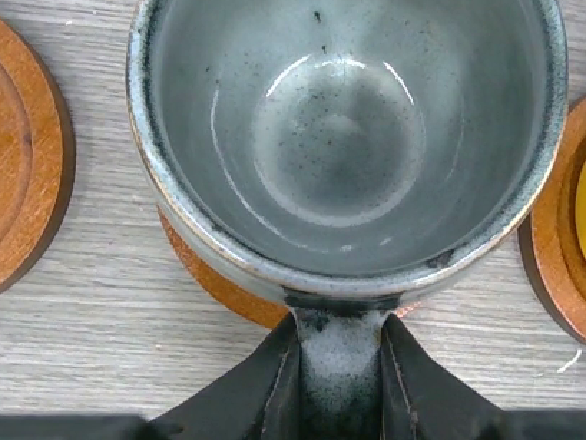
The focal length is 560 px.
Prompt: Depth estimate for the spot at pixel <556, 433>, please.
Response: 3.2 cm

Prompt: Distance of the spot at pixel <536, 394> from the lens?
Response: 19.8 cm

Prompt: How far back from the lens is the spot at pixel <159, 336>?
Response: 19.4 cm

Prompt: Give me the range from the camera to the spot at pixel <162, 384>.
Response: 19.3 cm

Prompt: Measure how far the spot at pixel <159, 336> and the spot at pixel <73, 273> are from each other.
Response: 3.5 cm

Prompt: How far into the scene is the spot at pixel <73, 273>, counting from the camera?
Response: 19.4 cm

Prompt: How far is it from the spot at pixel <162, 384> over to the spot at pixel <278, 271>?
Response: 11.4 cm

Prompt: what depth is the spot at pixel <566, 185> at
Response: 19.0 cm

